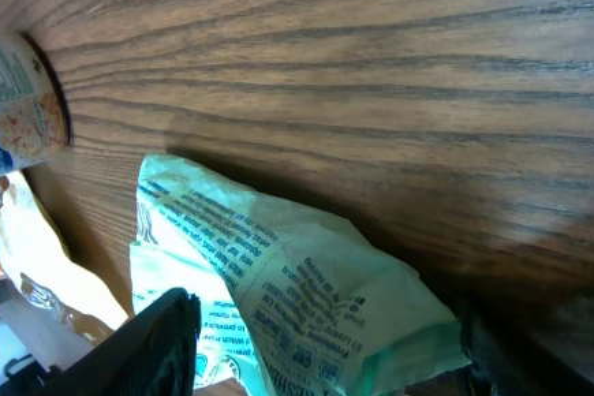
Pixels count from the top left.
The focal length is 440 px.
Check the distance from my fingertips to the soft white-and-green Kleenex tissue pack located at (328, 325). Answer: Distance is 16 millimeters.
